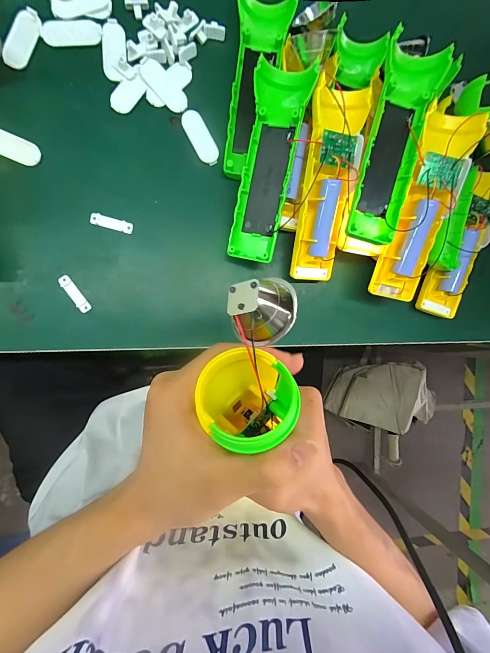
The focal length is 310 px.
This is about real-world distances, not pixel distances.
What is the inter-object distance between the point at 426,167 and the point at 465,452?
4.747ft

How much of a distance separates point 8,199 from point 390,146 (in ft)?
1.097

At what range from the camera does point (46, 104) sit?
0.903 ft

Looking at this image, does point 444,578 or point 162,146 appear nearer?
point 162,146

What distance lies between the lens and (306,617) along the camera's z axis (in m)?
0.206

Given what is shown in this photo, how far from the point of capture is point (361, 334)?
335 mm

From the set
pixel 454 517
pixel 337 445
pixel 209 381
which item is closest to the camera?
pixel 209 381

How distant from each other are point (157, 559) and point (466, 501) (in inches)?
62.25

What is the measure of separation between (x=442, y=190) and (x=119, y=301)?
305mm

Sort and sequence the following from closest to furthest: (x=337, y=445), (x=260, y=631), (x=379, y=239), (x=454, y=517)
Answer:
(x=260, y=631) → (x=379, y=239) → (x=337, y=445) → (x=454, y=517)

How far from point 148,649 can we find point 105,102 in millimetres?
413

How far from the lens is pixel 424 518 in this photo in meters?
0.879

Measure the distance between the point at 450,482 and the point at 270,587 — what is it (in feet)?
4.762

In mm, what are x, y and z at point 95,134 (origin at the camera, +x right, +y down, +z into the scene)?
(-136, -173, 281)

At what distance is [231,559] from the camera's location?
239 millimetres

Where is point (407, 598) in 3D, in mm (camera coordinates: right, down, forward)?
(141, 237, 263)

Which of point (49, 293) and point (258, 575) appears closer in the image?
point (258, 575)

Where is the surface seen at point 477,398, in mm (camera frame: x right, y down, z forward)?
(969, 304, 1307)

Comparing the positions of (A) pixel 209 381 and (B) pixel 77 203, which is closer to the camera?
(A) pixel 209 381

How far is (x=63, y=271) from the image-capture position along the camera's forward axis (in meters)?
0.278

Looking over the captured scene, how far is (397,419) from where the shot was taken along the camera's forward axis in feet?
3.198

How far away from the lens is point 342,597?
0.233 meters

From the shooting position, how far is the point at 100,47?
11.01 inches
